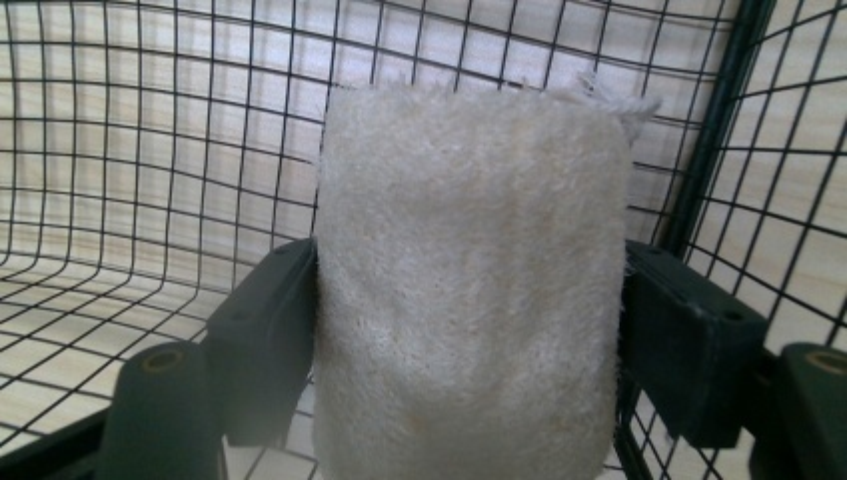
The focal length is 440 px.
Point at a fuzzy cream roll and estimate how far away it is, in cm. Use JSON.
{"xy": [468, 231], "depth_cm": 6.8}
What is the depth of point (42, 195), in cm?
16.0
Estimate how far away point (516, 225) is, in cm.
6.8
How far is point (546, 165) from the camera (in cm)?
6.7
